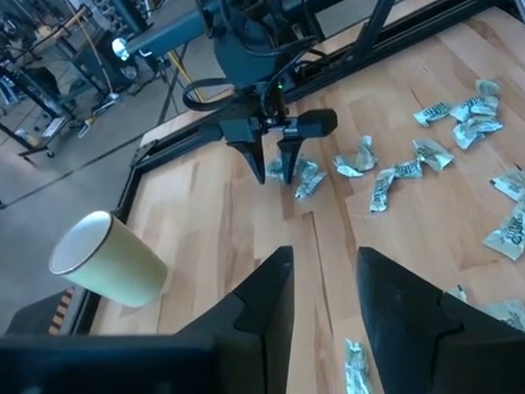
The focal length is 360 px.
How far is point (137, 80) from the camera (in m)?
3.741
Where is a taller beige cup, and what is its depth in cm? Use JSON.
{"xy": [102, 257], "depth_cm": 41.9}
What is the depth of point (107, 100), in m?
3.800
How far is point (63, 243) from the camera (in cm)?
44.5
